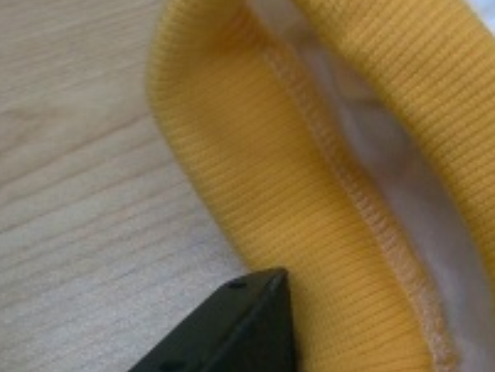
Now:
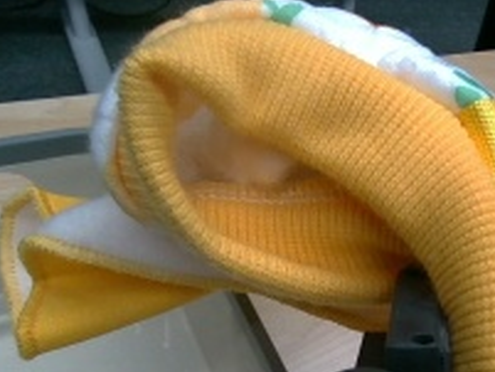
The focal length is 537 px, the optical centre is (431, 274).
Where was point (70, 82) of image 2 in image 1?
out of view
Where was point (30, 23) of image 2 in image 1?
out of view
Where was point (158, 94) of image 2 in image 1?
moved
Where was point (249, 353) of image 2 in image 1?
out of view
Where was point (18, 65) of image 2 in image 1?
out of view
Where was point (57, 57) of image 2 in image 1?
out of view
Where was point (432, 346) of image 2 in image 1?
on the gripper
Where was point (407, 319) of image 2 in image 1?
on the gripper
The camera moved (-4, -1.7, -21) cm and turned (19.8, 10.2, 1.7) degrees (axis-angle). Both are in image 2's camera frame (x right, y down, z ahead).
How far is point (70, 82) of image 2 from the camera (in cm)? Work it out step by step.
In image 1: out of view, so can't triangulate
Depth by eye ~ 132.9 cm
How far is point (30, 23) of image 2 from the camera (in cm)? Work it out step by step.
In image 1: out of view, so can't triangulate
Depth by eye ~ 142.0 cm
